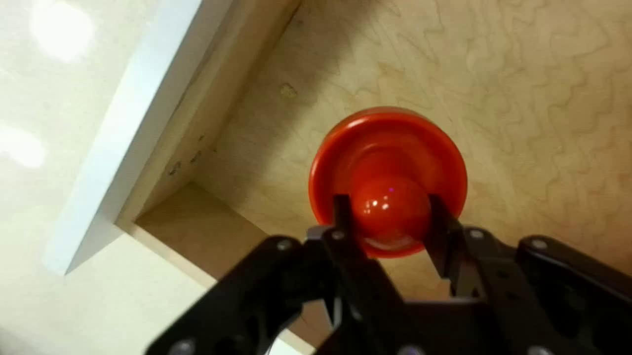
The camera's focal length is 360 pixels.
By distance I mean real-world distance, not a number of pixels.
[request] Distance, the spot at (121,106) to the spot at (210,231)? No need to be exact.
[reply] 14 centimeters
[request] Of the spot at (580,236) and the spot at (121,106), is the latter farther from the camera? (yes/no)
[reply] no
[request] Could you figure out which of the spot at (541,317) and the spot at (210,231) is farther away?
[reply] the spot at (210,231)
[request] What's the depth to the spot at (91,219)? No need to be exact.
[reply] 23 centimeters
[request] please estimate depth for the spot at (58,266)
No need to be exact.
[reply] 24 centimeters
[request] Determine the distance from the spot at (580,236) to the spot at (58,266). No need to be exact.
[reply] 40 centimeters
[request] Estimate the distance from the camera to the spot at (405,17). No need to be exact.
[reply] 27 centimeters
